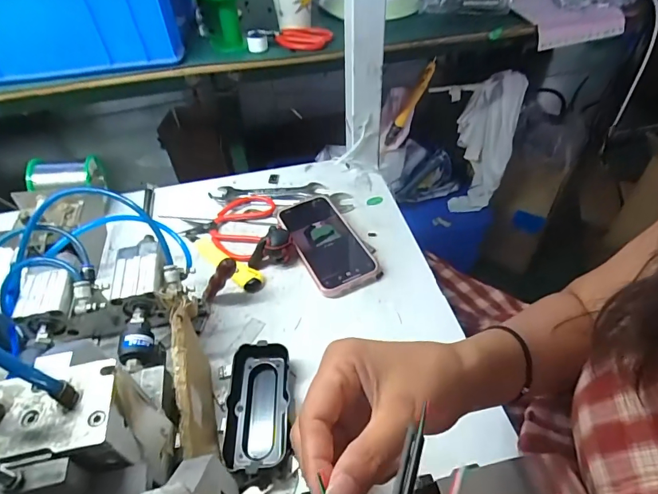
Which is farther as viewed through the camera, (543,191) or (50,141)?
(50,141)

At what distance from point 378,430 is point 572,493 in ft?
0.449

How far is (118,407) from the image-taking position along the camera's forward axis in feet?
0.653

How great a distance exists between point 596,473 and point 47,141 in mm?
2156

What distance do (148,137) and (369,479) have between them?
192.8 centimetres

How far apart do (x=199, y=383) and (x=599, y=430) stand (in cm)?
30.6

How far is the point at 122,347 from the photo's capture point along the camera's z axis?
0.311 m

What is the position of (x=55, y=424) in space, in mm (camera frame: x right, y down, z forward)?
(-123, 80, 184)

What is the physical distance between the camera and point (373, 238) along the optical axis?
1.685ft

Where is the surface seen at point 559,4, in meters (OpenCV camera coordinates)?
(0.377, -0.397, 0.669)

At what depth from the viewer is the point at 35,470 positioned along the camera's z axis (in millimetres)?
173

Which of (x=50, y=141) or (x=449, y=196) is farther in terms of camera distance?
(x=50, y=141)

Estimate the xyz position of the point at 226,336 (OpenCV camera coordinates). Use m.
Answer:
(-0.108, 0.094, 0.429)

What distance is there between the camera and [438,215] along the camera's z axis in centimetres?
105.2

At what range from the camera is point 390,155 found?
2.996 feet

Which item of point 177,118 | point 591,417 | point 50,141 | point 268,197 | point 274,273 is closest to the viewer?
point 591,417

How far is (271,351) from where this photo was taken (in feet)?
1.277

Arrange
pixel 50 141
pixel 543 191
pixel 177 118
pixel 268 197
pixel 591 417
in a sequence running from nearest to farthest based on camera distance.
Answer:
pixel 591 417
pixel 268 197
pixel 543 191
pixel 177 118
pixel 50 141

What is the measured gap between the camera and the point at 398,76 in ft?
2.550

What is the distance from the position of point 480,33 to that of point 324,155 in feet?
1.448

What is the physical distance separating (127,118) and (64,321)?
1.617 m

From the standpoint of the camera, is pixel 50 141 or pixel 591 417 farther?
pixel 50 141

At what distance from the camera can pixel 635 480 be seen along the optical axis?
215 millimetres
